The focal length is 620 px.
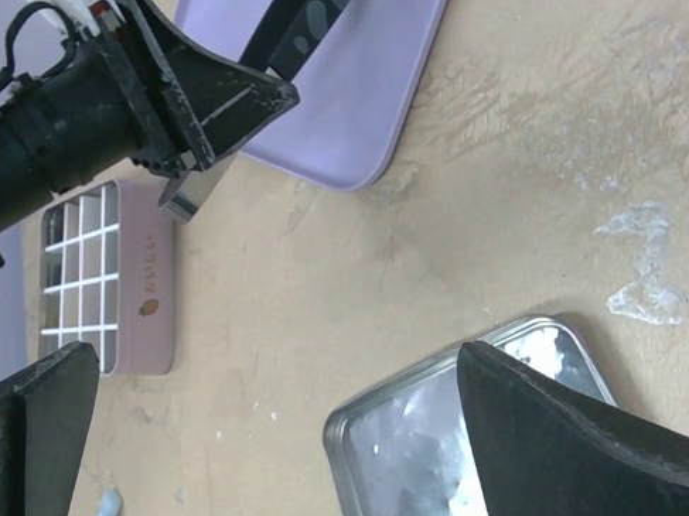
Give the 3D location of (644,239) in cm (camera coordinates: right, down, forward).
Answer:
(14.0, -0.8, 30.4)

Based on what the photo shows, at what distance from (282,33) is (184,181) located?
0.127 m

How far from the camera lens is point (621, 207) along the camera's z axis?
31.2 centimetres

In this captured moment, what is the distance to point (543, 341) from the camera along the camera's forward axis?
1.062 ft

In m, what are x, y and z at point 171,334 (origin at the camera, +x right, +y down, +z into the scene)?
(-0.161, 0.071, 0.555)

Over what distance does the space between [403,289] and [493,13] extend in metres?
0.169

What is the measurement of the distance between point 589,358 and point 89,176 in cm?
27.1

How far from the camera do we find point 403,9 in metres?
0.411

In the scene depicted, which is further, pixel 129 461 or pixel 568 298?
pixel 129 461

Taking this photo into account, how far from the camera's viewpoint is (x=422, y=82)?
1.308 feet

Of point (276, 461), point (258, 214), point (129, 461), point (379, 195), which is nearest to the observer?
point (379, 195)

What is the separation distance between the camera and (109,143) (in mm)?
316

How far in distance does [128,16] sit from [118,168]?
1.251 ft

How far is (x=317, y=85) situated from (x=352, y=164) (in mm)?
74

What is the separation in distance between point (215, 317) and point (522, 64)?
30.8cm

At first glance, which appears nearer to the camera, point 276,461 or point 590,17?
point 590,17

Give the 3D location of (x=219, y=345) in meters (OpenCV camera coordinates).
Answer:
(-0.106, 0.074, 0.510)

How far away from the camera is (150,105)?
1.030ft

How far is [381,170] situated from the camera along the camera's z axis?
40.8 cm

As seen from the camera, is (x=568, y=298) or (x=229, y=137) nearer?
(x=568, y=298)

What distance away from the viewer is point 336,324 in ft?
1.402

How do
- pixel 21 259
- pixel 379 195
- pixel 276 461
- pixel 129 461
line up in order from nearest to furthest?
1. pixel 379 195
2. pixel 276 461
3. pixel 129 461
4. pixel 21 259

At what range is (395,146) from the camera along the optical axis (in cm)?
40.7
